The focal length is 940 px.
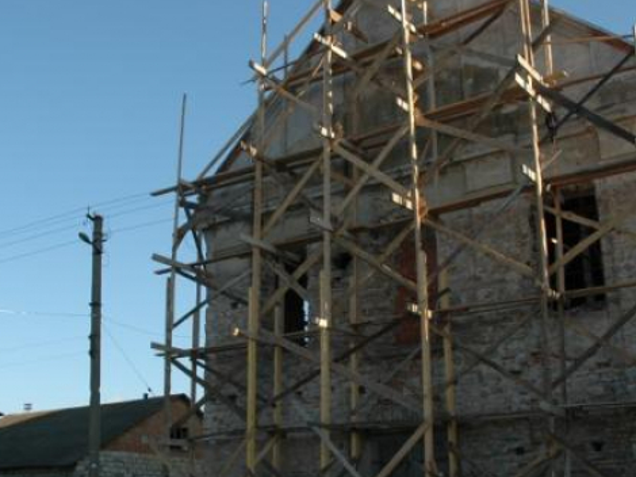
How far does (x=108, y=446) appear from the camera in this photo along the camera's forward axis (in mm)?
31432

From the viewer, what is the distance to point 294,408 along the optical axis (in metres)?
16.8

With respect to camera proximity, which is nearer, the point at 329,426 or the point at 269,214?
the point at 329,426

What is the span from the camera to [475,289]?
15.5m

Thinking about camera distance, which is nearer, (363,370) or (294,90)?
(363,370)

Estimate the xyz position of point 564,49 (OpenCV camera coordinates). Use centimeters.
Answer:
(418, -319, 1618)

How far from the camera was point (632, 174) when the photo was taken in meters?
14.8

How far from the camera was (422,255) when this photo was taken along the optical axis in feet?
45.8

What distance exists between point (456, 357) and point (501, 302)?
1.66 metres

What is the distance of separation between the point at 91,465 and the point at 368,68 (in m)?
10.6

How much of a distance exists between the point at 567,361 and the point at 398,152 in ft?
16.9

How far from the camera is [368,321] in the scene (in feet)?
51.0

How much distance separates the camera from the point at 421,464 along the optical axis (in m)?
15.0

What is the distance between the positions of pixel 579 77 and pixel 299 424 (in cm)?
760

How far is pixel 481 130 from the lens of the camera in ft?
53.7

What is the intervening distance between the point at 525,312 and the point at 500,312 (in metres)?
0.44

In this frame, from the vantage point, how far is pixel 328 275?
14.9 meters

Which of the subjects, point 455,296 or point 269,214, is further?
point 269,214

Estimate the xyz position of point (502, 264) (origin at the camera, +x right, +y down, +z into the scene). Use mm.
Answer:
(2977, 430, 15217)

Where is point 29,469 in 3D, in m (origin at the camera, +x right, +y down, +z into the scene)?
(-9.84, 7.85, 31.22)

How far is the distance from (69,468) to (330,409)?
1699 centimetres
